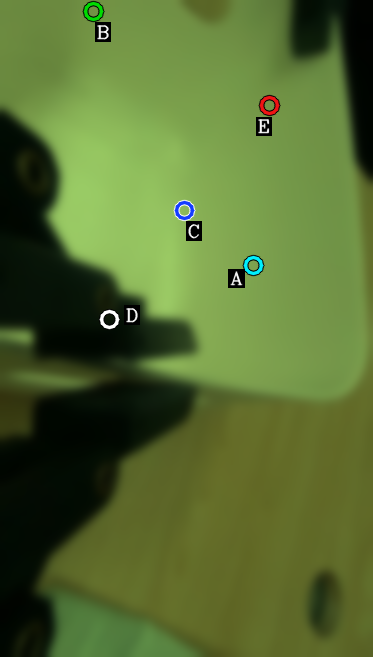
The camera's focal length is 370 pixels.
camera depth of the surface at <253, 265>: 0.237 meters
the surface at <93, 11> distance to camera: 0.238 meters
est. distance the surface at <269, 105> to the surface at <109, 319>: 0.250 meters
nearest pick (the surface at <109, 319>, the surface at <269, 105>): The surface at <109, 319>
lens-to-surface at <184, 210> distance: 0.284 meters
